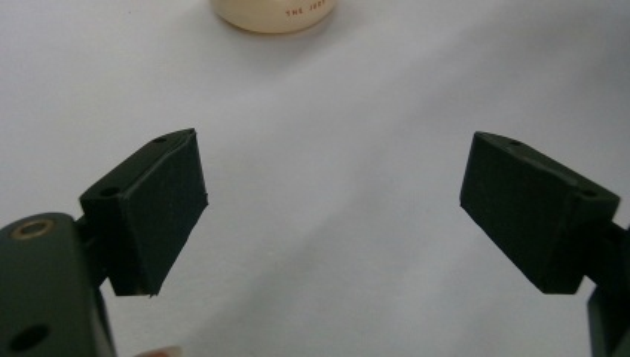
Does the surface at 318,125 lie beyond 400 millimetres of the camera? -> no
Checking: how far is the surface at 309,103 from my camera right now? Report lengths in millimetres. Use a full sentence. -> Looking through the camera, the surface at 309,103 is about 206 millimetres away.
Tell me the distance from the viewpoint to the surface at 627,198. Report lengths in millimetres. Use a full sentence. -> The distance between the lens and the surface at 627,198 is 174 millimetres.
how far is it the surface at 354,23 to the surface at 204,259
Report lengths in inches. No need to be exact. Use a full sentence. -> The distance of the surface at 354,23 from the surface at 204,259 is about 8 inches.
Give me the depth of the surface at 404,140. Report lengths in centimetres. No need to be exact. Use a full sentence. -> The depth of the surface at 404,140 is 19 centimetres.
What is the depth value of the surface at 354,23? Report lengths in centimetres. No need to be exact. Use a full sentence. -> In camera coordinates, the surface at 354,23 has a depth of 25 centimetres.
